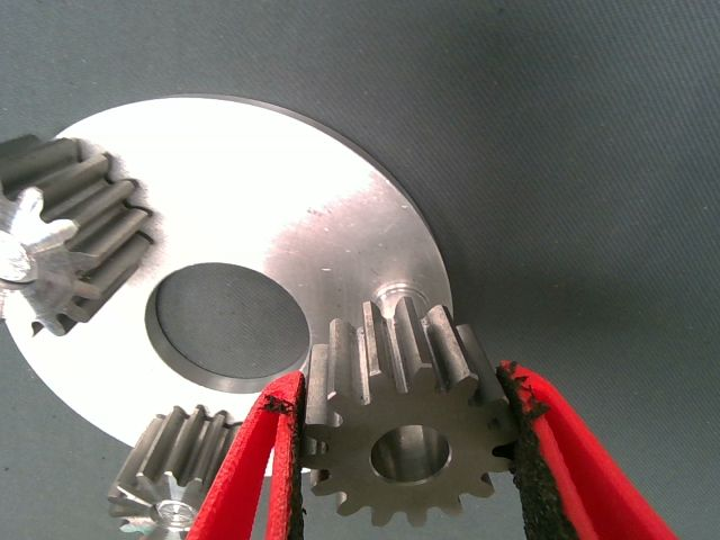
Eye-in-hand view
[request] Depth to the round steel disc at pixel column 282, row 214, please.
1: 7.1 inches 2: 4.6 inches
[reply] 2
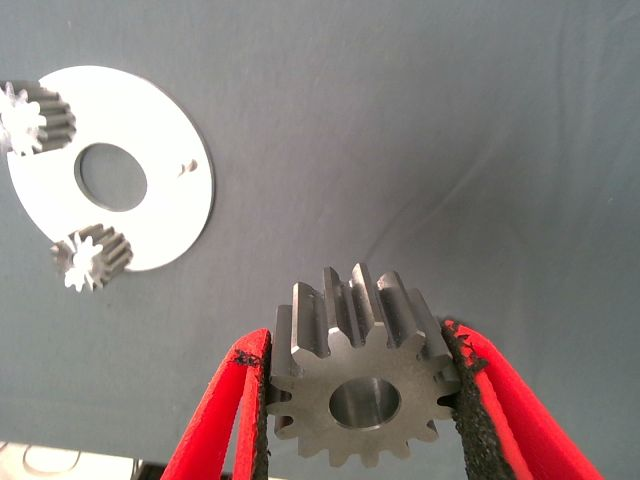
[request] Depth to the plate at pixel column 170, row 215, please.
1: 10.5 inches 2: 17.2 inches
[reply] 1
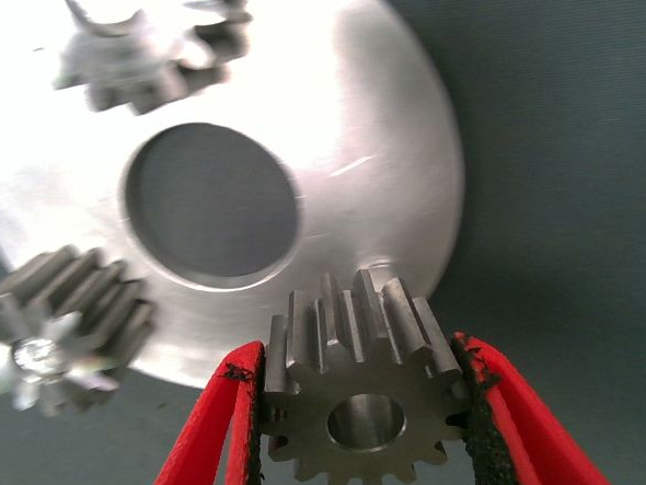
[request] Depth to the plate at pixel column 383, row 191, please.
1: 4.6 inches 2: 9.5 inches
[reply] 1
